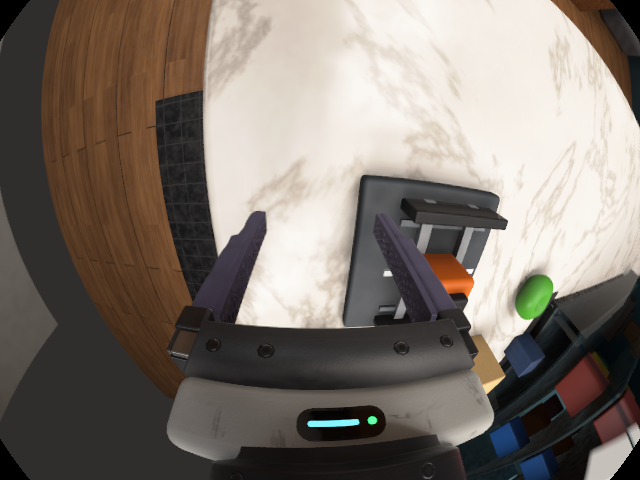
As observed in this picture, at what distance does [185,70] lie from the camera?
82.7cm

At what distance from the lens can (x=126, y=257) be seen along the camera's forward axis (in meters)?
1.356

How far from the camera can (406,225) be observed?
0.195 meters

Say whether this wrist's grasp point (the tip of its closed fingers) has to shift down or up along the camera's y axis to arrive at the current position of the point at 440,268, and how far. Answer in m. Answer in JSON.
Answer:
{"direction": "down", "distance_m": 0.039}

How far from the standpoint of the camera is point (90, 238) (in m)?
1.260

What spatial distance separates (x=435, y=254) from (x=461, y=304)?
5.9 cm

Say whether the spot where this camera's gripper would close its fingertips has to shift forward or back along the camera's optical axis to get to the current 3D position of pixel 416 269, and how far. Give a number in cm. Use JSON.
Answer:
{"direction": "back", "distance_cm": 6.4}

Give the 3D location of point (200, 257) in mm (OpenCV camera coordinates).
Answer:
(-784, 115, 1346)

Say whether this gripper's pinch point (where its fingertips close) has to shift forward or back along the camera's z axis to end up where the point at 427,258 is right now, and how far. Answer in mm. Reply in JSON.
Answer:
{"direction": "forward", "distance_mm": 27}

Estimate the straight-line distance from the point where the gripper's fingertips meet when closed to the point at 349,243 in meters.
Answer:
0.071

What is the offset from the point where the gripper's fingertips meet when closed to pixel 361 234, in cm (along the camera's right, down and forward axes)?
(3.7, 0.8, 3.5)

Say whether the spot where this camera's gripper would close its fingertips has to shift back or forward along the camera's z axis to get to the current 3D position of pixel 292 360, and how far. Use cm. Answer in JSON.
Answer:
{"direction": "back", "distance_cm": 11.6}

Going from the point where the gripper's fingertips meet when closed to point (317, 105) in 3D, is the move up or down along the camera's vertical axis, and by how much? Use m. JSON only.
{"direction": "up", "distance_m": 0.100}

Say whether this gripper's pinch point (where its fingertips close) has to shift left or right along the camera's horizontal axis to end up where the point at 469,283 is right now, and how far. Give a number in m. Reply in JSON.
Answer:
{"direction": "right", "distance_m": 0.129}

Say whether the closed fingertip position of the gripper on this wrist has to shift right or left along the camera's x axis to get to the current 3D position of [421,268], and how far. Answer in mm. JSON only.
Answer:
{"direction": "right", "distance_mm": 50}

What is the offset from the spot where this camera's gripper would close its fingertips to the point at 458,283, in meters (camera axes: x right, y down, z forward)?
(0.116, 0.050, -0.003)

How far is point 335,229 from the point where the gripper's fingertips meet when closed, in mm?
57

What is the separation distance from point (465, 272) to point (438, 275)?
0.107 feet

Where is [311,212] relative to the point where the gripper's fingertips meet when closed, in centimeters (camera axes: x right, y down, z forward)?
(-0.9, -1.3, 4.6)
